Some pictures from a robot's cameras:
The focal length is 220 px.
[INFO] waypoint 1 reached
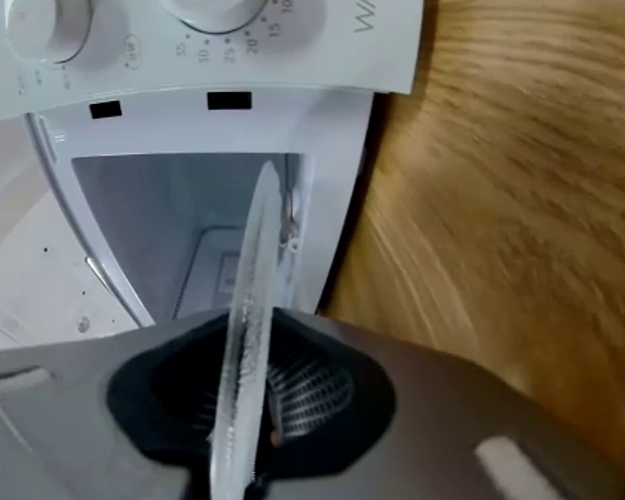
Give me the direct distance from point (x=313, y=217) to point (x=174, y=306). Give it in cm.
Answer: about 33 cm
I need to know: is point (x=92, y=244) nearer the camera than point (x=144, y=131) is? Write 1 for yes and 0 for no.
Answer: 0
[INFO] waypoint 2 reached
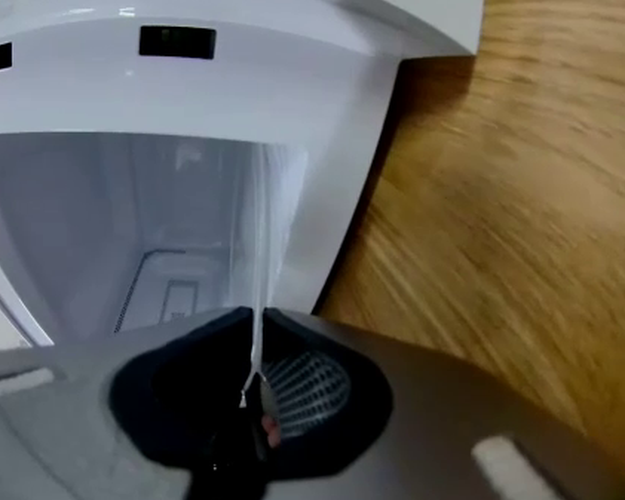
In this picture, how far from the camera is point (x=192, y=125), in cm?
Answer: about 6 cm
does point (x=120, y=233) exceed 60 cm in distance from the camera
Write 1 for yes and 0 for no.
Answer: 0
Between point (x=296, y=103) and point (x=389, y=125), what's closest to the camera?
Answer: point (x=296, y=103)
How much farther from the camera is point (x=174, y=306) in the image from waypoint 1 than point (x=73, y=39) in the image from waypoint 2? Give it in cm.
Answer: 33 cm
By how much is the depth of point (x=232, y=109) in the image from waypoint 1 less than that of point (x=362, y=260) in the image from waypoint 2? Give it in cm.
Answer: 4 cm
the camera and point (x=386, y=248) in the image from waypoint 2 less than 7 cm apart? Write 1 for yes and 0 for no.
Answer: 0
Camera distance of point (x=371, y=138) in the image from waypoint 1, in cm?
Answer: about 16 cm
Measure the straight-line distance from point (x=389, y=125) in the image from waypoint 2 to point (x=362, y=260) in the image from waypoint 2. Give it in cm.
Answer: about 8 cm
